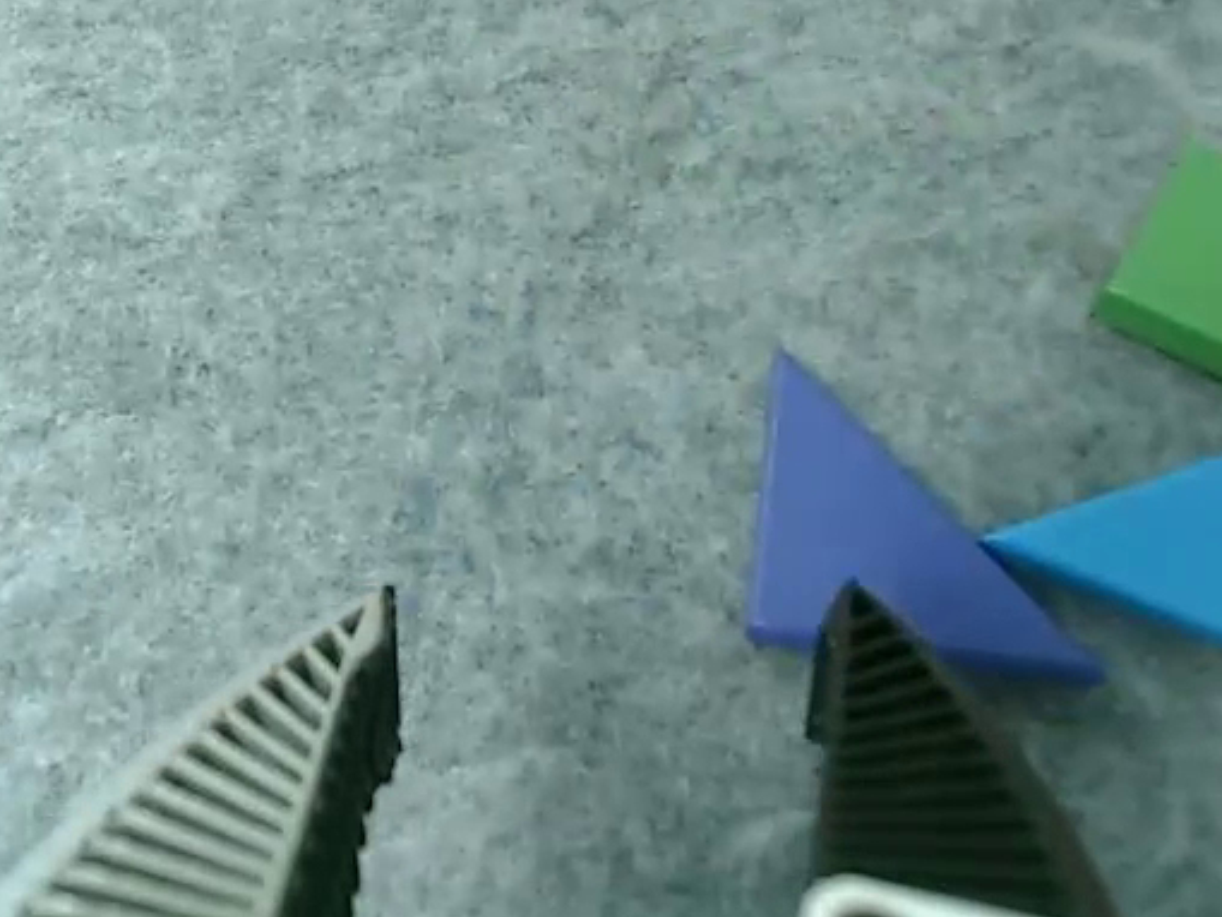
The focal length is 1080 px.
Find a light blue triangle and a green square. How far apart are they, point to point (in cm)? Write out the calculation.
Light blue triangle: at (1172, 543), depth ≈ 13.6 cm
Green square: at (1208, 265), depth ≈ 14.9 cm
Difference across the image ≈ 3.9 cm
Depth difference = 14.9 - 13.6 = 1.3 cm
Total distance = sqrt(difference across the image^2 + depth difference^2) = sqrt(3.9^2 + 1.3^2) = 4.1 cm
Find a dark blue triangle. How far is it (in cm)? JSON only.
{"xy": [860, 517], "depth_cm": 14.6}
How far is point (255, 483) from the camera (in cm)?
17.2
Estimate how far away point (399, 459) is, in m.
0.169
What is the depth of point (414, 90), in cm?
19.5
